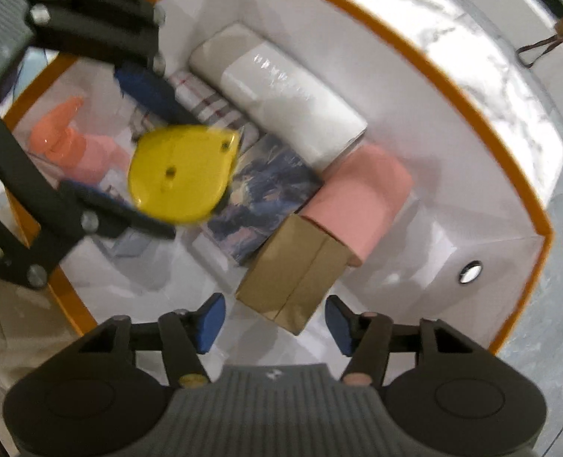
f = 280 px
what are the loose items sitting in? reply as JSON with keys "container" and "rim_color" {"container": "white bin", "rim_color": "orange"}
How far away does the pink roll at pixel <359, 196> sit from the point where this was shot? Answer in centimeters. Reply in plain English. The camera's distance to the pink roll at pixel <359, 196> comes out to 21.7 centimetres.
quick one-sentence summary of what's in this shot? A black gripper with blue fingertips is over a white bin holding a brown block, a pink cylinder, a white cylinder and other small items, while another black gripper is next to a yellow rounded object.
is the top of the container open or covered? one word Open
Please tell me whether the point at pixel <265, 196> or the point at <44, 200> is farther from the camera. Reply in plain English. When the point at pixel <265, 196> and the point at <44, 200> are compared by camera distance, the farther is the point at pixel <265, 196>.
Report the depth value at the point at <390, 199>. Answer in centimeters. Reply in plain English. Seen from the camera, the point at <390, 199> lies at a depth of 22.3 centimetres.
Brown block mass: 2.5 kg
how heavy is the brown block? 2.5 kg
